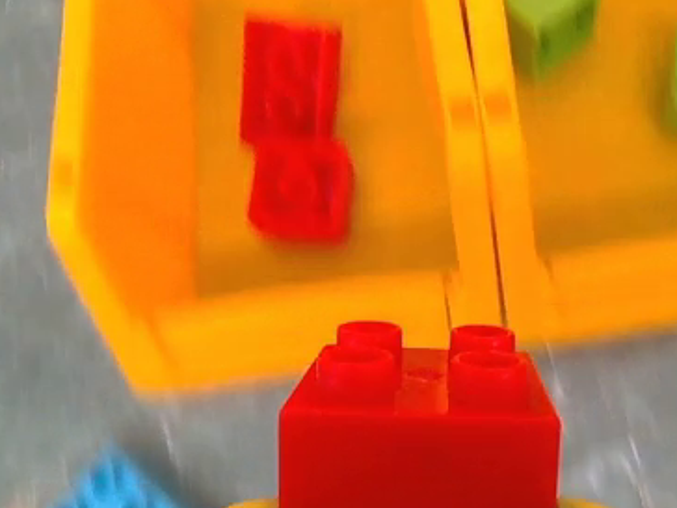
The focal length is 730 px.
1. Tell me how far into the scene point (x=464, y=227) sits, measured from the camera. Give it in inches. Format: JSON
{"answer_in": 7.8}
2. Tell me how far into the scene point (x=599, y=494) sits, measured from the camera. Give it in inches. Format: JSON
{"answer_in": 9.0}
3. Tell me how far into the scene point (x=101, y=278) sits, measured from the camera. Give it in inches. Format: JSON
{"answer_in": 8.6}
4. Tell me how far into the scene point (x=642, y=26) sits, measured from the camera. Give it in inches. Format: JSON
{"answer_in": 10.7}
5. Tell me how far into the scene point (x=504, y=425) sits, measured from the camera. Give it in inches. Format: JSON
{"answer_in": 2.9}
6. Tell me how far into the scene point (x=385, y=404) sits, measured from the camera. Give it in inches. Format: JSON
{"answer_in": 3.2}
